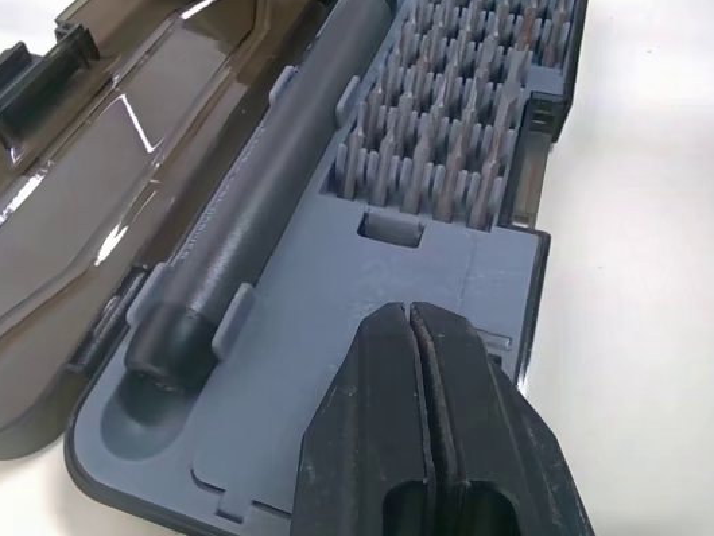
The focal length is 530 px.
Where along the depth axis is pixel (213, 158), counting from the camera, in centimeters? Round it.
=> 15 centimetres
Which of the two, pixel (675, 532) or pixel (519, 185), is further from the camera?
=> Pixel (519, 185)
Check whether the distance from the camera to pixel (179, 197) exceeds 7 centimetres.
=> Yes
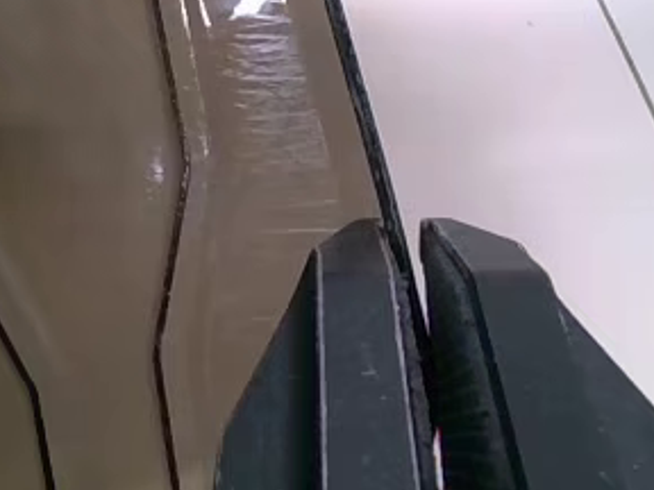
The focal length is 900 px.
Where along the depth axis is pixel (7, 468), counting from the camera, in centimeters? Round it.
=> 13 centimetres
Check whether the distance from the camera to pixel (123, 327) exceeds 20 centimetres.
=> No
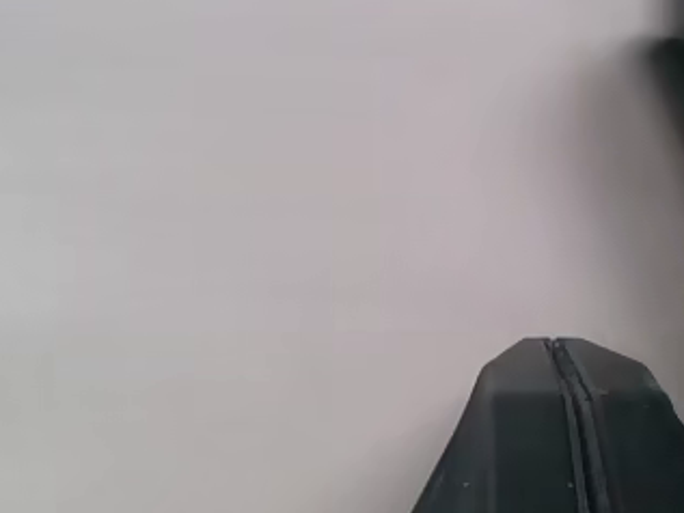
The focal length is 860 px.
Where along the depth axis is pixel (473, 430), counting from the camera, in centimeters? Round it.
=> 7 centimetres
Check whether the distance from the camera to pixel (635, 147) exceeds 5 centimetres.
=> Yes
